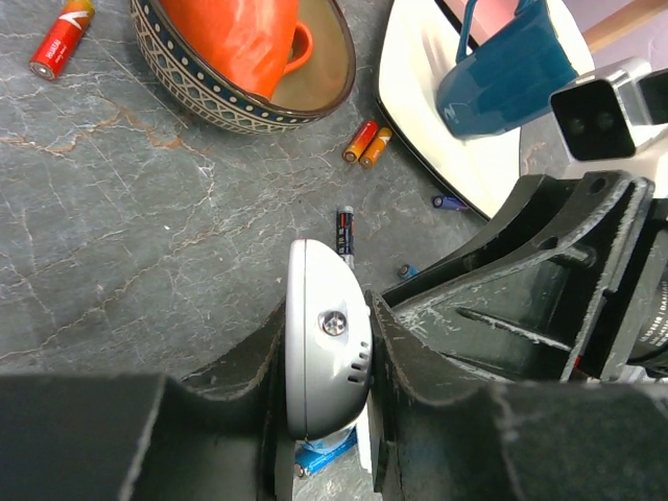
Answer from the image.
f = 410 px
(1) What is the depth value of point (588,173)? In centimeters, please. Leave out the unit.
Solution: 17.6
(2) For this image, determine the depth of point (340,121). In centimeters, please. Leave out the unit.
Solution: 29.3
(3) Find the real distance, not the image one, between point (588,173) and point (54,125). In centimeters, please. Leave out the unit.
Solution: 22.8
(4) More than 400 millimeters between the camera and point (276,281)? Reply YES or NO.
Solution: NO.
